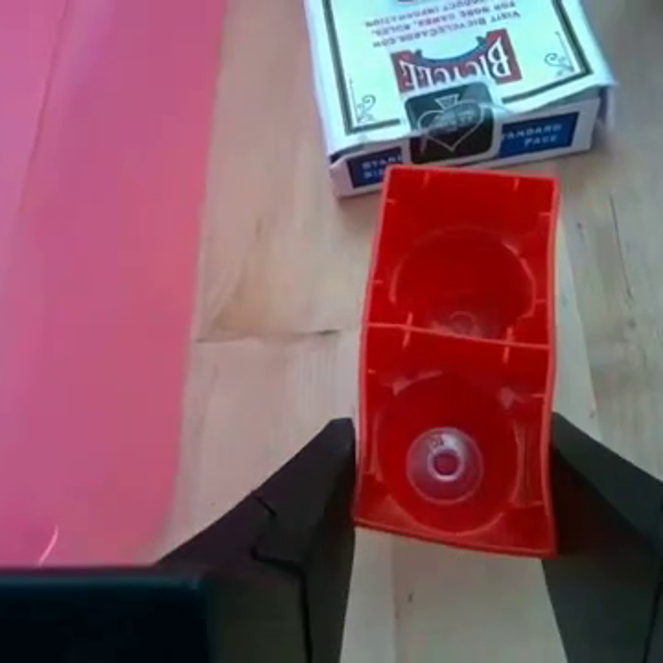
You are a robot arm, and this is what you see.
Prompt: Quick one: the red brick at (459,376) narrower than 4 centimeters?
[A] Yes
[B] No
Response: A

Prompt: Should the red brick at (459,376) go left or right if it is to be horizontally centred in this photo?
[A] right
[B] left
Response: B

